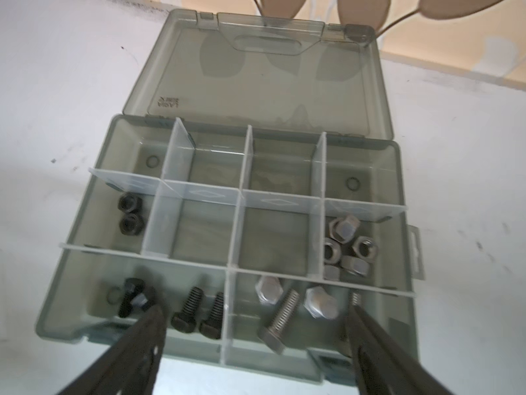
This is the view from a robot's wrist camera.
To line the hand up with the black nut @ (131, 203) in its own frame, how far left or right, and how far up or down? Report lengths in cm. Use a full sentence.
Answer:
The sideways and vertical offset from the gripper's axis to the black nut @ (131, 203) is 13.6 cm left and 2.9 cm down.
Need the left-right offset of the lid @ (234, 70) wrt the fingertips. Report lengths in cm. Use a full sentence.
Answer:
Measured left/right from the fingertips, the lid sits 2.9 cm left.
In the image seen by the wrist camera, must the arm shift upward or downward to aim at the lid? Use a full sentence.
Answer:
The gripper, to aim squarely at the lid, must move in the image up.
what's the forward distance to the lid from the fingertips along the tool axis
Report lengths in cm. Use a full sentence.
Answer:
Looking down the gripper's axis, the fingertips are behind the lid by 29.2 cm.
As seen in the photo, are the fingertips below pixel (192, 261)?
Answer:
Yes.
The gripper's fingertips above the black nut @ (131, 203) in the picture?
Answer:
No.
